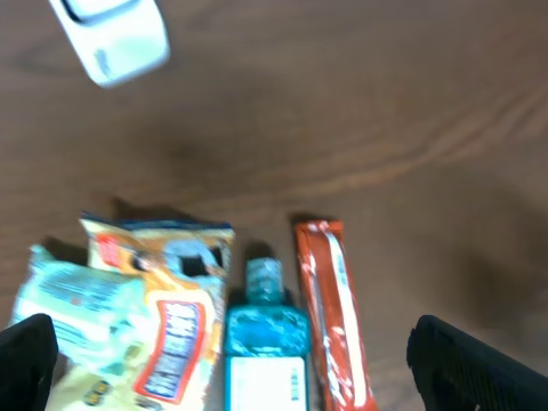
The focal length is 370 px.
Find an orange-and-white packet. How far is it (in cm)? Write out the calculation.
Position in the image: (339, 355)
Edges: (312, 321), (356, 313)
Apparent span = sqrt((356 - 312)**2 + (321 - 313)**2) = 45 px
Real span ~ 4.0 cm
Depth = focal length * real span / apparent span = 370 * 4.0 / 45 = 32.9 cm
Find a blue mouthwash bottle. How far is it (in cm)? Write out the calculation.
Position in the image: (266, 324)
Edges: (226, 334), (308, 334)
Apparent span = 308 - 226 = 82 px
Real span ~ 6.7 cm
Depth = focal length * real span / apparent span = 370 * 6.7 / 82 = 30.2 cm
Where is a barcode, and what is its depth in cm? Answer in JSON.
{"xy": [293, 370], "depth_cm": 29.3}
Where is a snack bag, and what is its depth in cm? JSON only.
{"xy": [167, 252], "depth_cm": 29.8}
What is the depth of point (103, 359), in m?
0.27
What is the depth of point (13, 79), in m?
0.38
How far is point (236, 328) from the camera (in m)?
0.30
